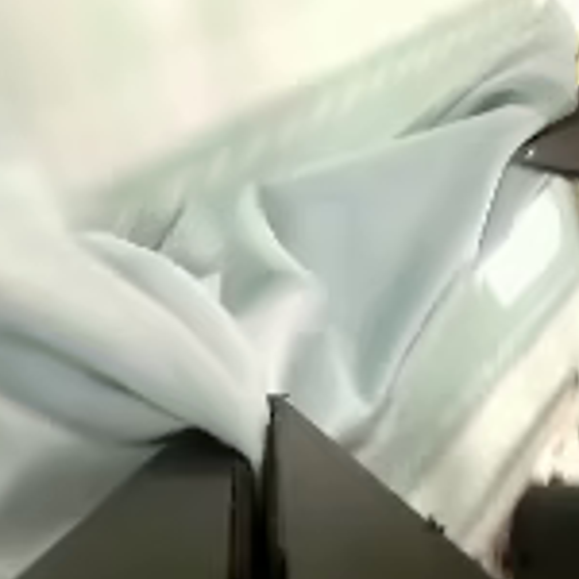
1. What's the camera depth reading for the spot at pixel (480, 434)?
69.0 centimeters.
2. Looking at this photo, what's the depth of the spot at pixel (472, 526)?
66.6 centimeters.
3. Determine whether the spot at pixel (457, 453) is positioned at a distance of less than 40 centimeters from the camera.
No.
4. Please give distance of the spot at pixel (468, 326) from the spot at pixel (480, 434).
8.0 centimeters.
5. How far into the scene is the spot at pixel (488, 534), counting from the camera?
68.0 centimeters.
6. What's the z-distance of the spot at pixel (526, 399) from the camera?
74.6 centimeters.
